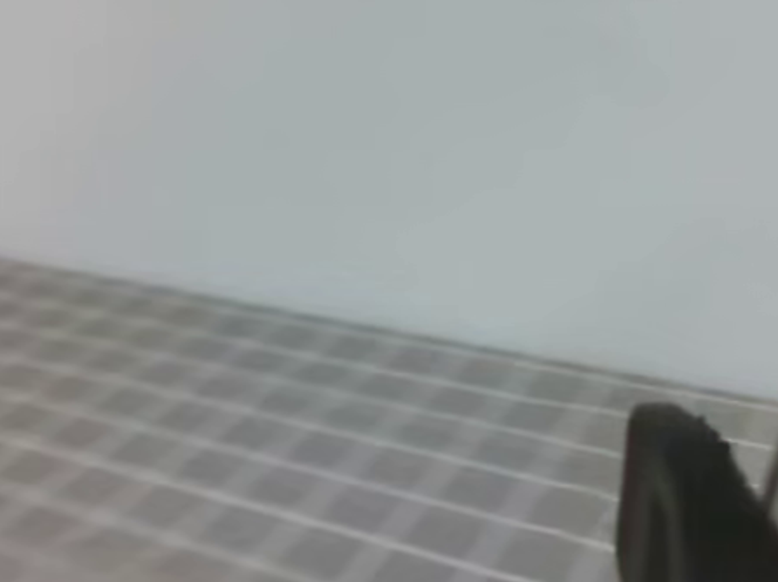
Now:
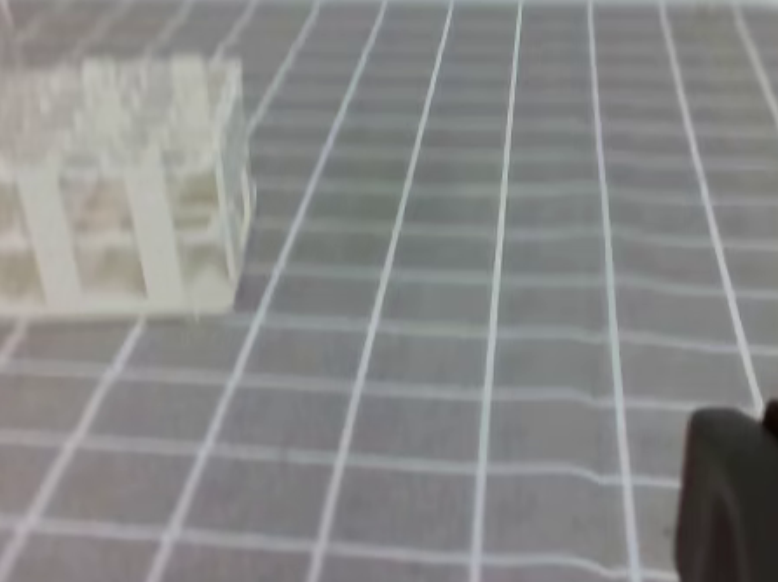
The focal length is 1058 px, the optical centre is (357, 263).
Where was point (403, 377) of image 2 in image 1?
out of view
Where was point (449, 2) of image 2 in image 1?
out of view
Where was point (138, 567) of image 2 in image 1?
out of view
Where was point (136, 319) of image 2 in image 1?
out of view
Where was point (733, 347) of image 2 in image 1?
out of view
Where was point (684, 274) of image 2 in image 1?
out of view
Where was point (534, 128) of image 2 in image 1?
out of view
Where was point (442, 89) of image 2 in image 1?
out of view
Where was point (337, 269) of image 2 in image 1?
out of view
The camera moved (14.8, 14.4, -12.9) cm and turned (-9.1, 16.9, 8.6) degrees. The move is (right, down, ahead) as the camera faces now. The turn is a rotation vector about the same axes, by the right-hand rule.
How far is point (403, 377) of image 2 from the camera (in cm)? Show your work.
Same point in image 1: out of view, so can't triangulate
Estimated depth ≈ 42.1 cm
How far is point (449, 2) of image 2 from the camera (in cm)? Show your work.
Same point in image 1: out of view, so can't triangulate
Estimated depth ≈ 80.5 cm
